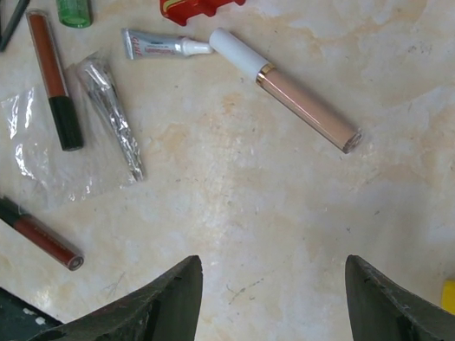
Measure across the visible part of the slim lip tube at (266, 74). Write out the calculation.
Actual span ≈ 10.5 cm
Endpoints: (213, 32), (357, 145)
Span in pixels = sqrt((357 - 213)^2 + (145 - 32)^2) = 183 px
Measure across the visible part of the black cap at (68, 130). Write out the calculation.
Actual span ≈ 4.1 cm
Endpoints: (59, 96), (74, 150)
Span in pixels = sqrt((74 - 59)^2 + (150 - 96)^2) = 56 px
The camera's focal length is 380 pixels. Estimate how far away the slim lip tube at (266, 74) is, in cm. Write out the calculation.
Depth = focal length * actual span / span in pixels = 380 * 10.5 / 183 = 21.8 cm
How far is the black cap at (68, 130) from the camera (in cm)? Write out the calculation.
Depth = focal length * actual span / span in pixels = 380 * 4.1 / 56 = 27.8 cm
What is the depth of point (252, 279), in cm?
23.9
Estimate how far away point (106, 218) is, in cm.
28.0
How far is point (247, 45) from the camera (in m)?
0.214
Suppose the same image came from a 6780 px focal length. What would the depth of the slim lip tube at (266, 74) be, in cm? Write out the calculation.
Depth = focal length * actual span / span in pixels = 6780 * 10.5 / 183 = 389.0 cm
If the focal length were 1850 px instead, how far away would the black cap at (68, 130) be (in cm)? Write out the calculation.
Depth = focal length * actual span / span in pixels = 1850 * 4.1 / 56 = 135.4 cm
